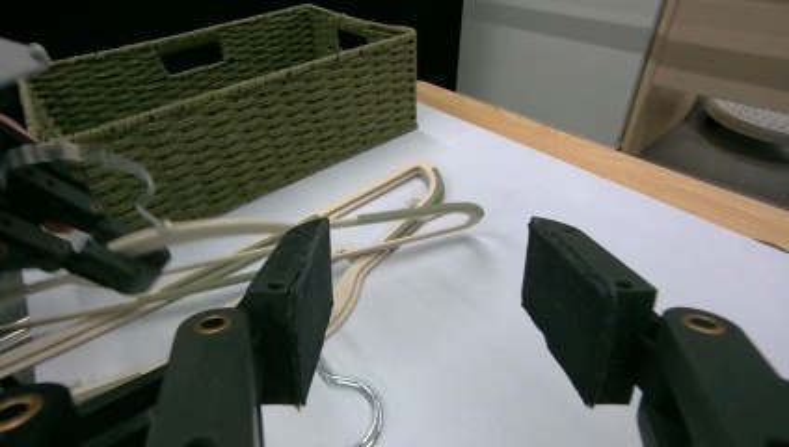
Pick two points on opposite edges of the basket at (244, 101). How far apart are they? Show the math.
Real size ~ 32.9 cm
Edges: (98, 146), (416, 74)
Size in pixels = sqrt((416 - 98)**2 + (146 - 74)**2) = 326 px
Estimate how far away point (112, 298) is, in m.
0.34
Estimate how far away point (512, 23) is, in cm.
150.6
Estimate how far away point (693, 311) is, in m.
0.07
